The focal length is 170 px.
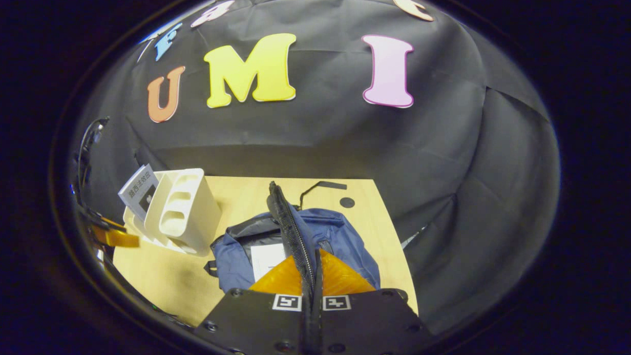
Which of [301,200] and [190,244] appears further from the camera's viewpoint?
[301,200]

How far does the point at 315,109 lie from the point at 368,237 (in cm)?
48.3

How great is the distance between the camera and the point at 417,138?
0.532 metres

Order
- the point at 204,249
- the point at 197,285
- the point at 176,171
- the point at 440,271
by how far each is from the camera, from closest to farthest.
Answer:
1. the point at 197,285
2. the point at 204,249
3. the point at 176,171
4. the point at 440,271

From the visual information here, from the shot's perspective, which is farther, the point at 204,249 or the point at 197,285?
the point at 204,249

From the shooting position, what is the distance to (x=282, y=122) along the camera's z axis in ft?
1.811

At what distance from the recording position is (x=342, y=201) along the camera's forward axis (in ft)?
1.966

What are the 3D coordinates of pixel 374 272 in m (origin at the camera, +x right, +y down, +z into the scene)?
(0.143, 0.248, 0.321)

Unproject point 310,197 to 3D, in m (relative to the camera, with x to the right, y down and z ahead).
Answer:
(-0.017, 0.082, 0.616)

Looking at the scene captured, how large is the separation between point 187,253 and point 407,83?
91.9 cm

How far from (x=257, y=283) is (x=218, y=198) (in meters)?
0.626

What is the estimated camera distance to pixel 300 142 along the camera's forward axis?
1.928 feet

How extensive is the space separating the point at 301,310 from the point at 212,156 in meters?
0.767

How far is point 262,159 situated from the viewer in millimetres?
649

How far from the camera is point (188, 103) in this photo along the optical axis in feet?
1.648

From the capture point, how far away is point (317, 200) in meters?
0.601

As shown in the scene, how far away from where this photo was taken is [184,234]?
11.35 inches

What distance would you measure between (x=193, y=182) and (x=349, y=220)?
20.14 inches

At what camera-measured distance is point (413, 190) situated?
2.176ft

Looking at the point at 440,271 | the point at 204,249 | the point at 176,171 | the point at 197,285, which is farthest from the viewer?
the point at 440,271

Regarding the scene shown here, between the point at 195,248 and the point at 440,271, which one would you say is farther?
the point at 440,271

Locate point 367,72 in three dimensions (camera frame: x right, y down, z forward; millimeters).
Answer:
(159, -366, 406)

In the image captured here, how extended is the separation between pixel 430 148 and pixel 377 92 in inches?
12.49
